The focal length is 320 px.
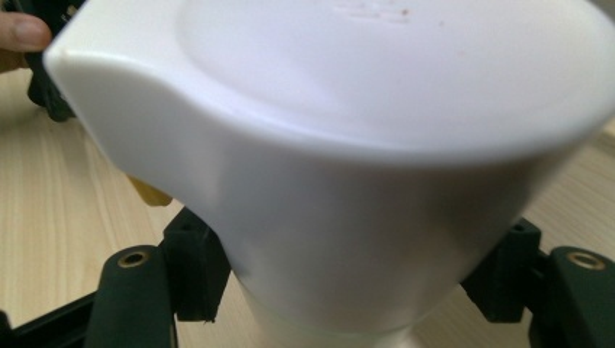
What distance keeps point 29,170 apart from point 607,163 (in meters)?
0.361

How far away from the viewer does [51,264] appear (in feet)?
0.536

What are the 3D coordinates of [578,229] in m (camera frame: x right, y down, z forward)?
(0.132, 0.027, 0.152)

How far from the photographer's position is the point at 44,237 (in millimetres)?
175

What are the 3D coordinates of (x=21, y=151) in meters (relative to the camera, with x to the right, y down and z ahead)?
(-0.204, -0.016, 0.223)

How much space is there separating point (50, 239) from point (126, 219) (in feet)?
0.134

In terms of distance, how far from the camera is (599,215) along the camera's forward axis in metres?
0.157

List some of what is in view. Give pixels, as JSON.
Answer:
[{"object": "cup", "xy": [348, 166]}]

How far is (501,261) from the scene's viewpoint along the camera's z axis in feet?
0.233

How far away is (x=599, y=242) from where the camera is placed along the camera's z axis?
0.481 ft

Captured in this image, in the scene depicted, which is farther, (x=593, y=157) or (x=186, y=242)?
(x=593, y=157)

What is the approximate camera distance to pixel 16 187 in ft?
0.659

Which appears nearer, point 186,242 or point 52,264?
point 186,242

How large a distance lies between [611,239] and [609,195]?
0.106 feet

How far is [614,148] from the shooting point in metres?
0.188

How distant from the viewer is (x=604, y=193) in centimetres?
16.7
